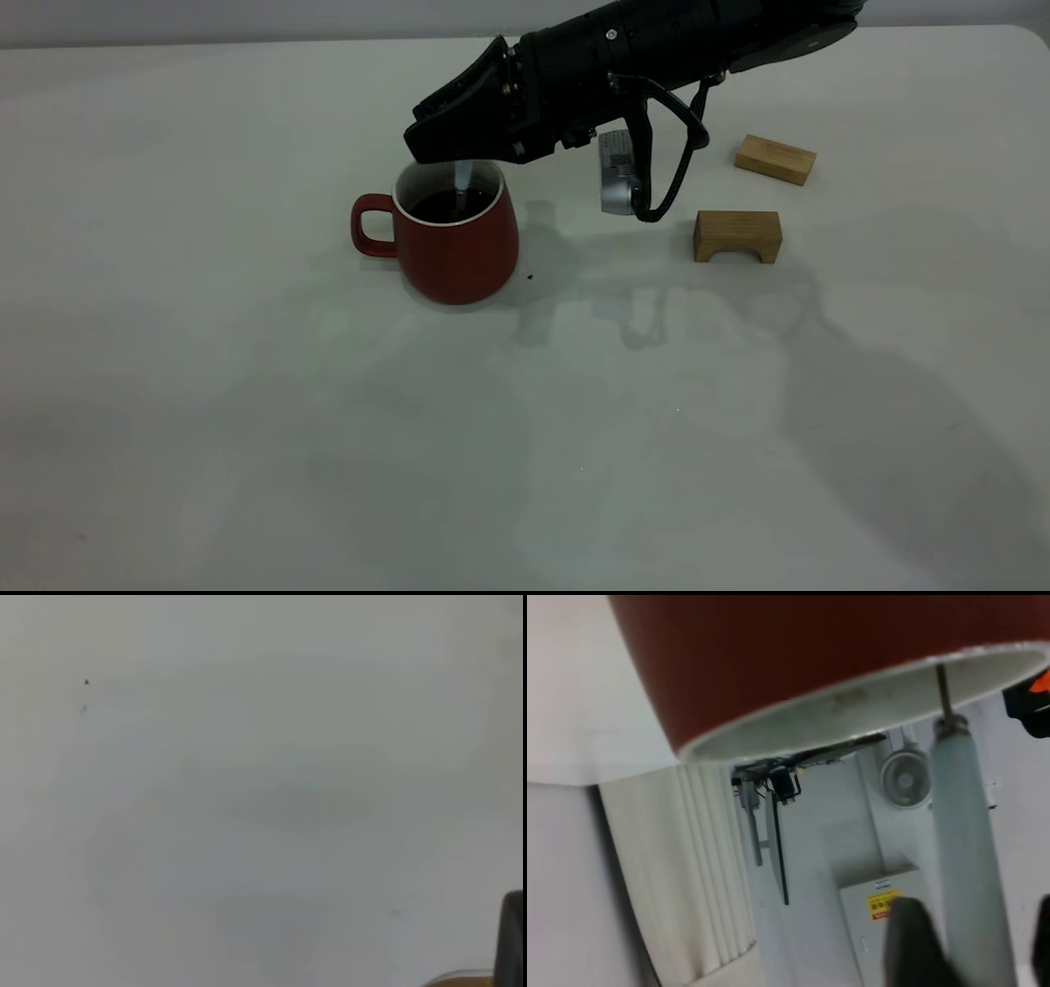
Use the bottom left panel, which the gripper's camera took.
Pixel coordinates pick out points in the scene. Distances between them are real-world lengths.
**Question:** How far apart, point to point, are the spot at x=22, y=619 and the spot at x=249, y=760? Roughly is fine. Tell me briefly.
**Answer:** Estimated: 21 centimeters.

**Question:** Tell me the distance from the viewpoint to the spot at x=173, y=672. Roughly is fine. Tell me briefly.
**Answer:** The spot at x=173, y=672 sits about 56 centimeters away.

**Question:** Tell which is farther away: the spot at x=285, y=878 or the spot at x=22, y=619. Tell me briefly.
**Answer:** The spot at x=22, y=619 is the farther one.

